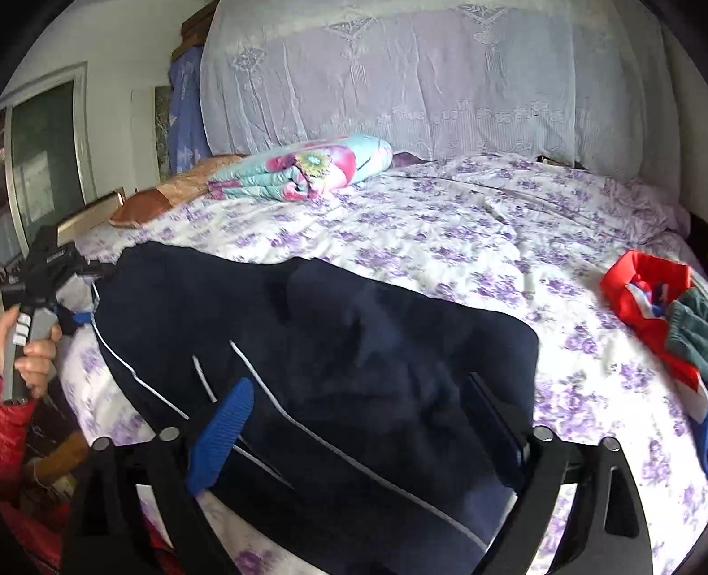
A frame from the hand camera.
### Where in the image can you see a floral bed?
(445, 237)

